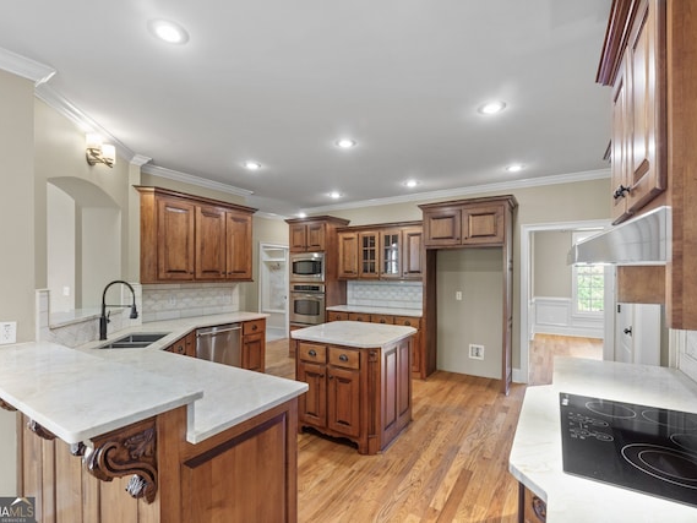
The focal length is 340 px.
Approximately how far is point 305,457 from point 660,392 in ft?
7.53

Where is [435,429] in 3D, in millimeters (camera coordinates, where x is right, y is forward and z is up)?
(799, 3126, -1543)

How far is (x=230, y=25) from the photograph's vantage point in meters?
1.61

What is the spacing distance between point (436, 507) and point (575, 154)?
3306 mm

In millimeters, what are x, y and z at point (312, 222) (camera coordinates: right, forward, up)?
(-561, 5364, 618)

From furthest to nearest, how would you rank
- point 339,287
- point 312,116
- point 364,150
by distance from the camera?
point 339,287 > point 364,150 > point 312,116

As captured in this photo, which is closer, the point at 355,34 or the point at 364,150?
the point at 355,34

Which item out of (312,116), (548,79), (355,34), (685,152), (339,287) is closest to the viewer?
(685,152)

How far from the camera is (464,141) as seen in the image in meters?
3.02

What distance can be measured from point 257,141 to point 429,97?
157 centimetres

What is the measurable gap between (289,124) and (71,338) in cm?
226

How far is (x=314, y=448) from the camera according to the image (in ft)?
9.21

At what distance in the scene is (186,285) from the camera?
410 cm

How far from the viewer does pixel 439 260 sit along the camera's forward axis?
488 cm

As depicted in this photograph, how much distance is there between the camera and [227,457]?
1.19 m

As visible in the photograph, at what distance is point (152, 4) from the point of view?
4.85ft

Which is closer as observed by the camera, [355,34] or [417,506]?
[355,34]

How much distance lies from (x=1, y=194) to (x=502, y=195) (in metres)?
4.56

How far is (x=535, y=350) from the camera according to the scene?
6.25m

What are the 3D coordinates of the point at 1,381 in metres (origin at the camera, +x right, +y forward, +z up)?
(-1.18, 1.16, -0.41)

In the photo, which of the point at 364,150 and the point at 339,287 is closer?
the point at 364,150

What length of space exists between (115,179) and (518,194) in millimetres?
4520

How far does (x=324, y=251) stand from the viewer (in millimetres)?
5290
